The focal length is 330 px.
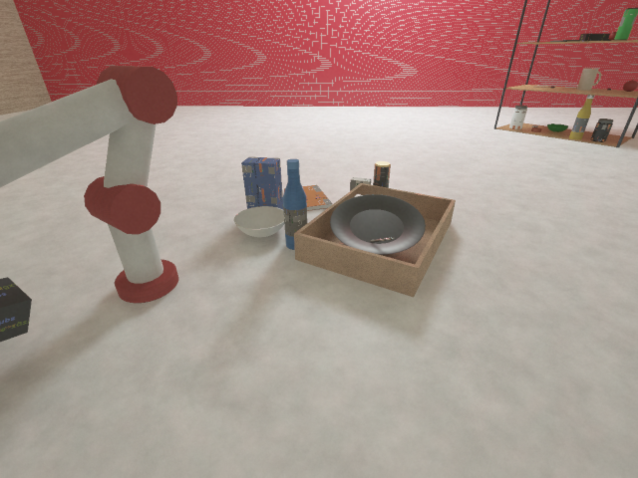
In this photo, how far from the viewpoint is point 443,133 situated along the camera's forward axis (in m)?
2.069

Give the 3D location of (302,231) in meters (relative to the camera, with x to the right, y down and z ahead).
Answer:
(-0.040, -0.018, 0.812)

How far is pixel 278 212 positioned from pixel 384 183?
36.7cm

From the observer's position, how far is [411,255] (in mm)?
842

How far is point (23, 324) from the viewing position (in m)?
0.557

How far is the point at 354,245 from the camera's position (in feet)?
2.620

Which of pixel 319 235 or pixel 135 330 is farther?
pixel 319 235

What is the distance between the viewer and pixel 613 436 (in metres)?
0.448

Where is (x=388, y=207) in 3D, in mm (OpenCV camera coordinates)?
(191, -87, 914)

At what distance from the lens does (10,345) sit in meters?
0.598

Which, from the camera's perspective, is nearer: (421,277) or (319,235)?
(421,277)

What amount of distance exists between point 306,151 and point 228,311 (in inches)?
48.12

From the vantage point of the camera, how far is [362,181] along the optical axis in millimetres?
1110

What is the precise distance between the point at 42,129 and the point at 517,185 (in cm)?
140.9

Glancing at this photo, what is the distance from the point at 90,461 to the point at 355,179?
94.4 cm

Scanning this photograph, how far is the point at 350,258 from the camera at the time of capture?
74.4 centimetres

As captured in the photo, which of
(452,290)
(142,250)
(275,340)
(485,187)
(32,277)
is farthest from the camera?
(485,187)
